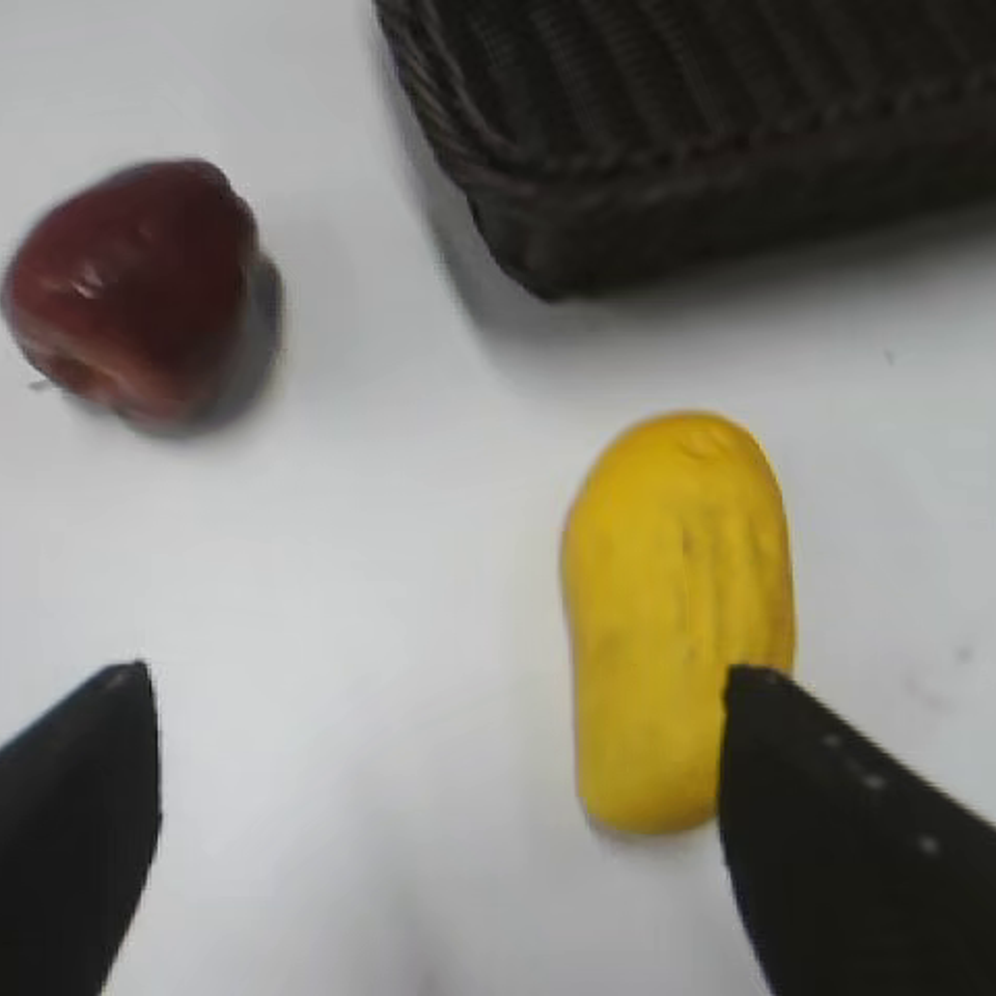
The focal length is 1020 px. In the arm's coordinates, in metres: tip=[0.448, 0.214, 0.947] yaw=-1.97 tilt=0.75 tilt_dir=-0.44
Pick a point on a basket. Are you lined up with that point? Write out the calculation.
Basket: pixel (650, 115)
Going straight down, the gripper lands at: (405, 832)
Gap right in the image ≈ 0.080 m
Gap up in the image ≈ 0.235 m
Image right, in the arm's axes = (cos(yaw), sin(yaw)) = (cos(-1.97), sin(-1.97)) = (-0.389, -0.921)
Image up, in the arm's axes = (-sin(yaw), cos(yaw)) = (0.921, -0.389)
Move = gap right × image right + gap up × image up = 0.080 × (-0.389, -0.921) + 0.235 × (0.921, -0.389) = (0.185, -0.165) m
New position = tip + move = (0.448, 0.214) + (0.185, -0.165) = (0.633, 0.049) m
Distance to move = √(0.185² + (-0.165)²) = 0.248 m
Lined up (within 0.02 m)? 0.248 ≥ 0.02, so no
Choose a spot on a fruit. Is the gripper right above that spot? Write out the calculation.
Fruit: pixel (677, 548)
Going straight down, the gripper lands at: (405, 832)
Gap right in the image ≈ 0.068 m
Gap up in the image ≈ 0.068 m
Image right, in the arm's axes = (cos(yaw), sin(yaw)) = (cos(-1.97), sin(-1.97)) = (-0.389, -0.921)
Image up, in the arm's axes = (-sin(yaw), cos(yaw)) = (0.921, -0.389)
Move = gap right × image right + gap up × image up = 0.068 × (-0.389, -0.921) + 0.068 × (0.921, -0.389) = (0.036, -0.089) m
New position = tip + move = (0.448, 0.214) + (0.036, -0.089) = (0.484, 0.125) m
Distance to move = √(0.036² + (-0.089)²) = 0.096 m
Lined up (within 0.02 m)? 0.096 ≥ 0.02, so no
